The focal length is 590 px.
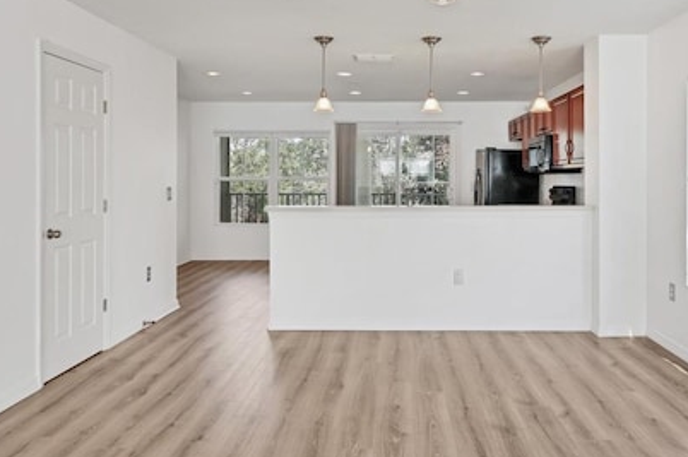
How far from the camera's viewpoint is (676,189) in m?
4.08

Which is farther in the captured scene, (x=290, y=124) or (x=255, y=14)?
(x=290, y=124)

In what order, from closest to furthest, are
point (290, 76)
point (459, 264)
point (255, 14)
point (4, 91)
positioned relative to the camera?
point (4, 91) < point (255, 14) < point (459, 264) < point (290, 76)

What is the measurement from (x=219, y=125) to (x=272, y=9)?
529 cm

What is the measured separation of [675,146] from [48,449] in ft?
14.0

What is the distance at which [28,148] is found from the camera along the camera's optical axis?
362 cm

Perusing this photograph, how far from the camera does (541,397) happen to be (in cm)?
344

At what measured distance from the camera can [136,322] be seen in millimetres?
5100

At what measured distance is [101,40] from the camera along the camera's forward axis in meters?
4.39

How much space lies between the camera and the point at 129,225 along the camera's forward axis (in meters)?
4.91

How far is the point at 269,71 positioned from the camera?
6.27 meters

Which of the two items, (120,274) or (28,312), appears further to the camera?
(120,274)

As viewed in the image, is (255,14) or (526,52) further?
(526,52)

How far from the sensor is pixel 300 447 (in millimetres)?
2906

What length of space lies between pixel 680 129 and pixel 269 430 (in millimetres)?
3387

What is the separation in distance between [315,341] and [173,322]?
1449 mm

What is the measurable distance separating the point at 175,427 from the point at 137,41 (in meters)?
3.23

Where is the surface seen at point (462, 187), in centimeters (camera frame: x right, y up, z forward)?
(178, 62, 864)

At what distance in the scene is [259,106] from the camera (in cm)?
894

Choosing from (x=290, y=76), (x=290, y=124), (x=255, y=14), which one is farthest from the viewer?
(x=290, y=124)

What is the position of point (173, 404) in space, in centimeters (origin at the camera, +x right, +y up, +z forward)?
(-96, -99, 350)

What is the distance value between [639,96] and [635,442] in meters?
2.88

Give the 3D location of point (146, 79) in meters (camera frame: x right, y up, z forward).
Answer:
(-1.70, 1.29, 5.14)
